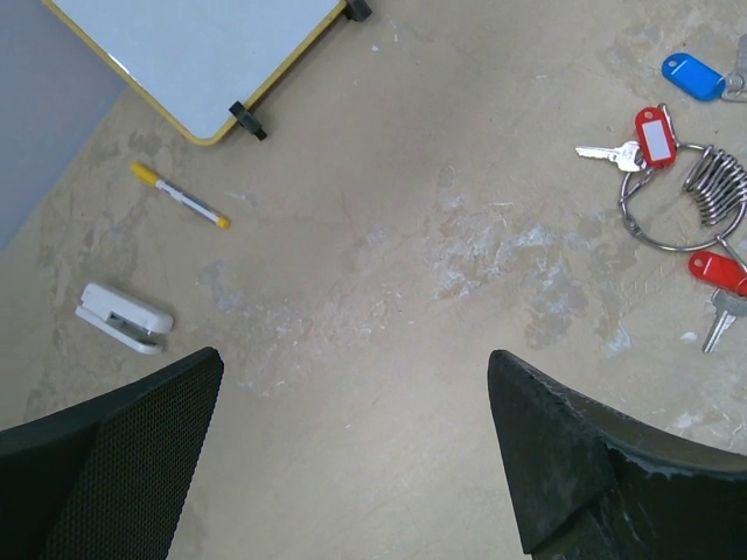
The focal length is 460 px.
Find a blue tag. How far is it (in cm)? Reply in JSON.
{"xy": [683, 69], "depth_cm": 34.7}
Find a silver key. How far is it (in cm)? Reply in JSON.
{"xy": [626, 156], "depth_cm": 35.0}
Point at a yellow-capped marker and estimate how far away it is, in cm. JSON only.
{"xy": [144, 174], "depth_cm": 48.1}
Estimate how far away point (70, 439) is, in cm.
7.5
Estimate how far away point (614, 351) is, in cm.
34.0
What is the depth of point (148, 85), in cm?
41.7
